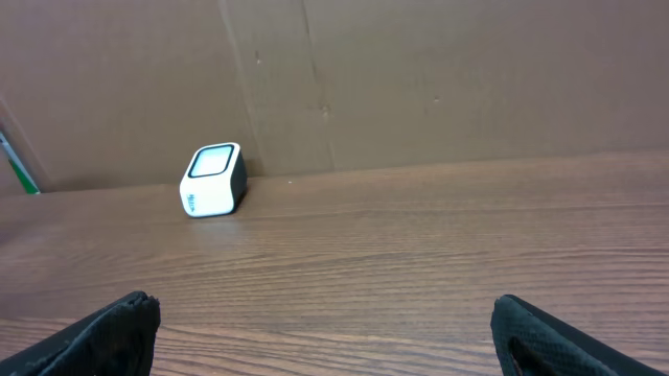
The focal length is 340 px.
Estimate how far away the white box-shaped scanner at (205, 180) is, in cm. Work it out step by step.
Actual size ≈ 11.2 cm
Endpoints: (181, 183), (246, 176)
Size in the image = √((246 − 181)² + (183 − 176)²) = 65 px
Depth = focal length × actual size ÷ size in the image = 340 × 11.2 ÷ 65 = 58.6 cm
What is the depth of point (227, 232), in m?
0.516
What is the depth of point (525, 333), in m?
0.078
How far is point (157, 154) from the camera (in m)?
0.742
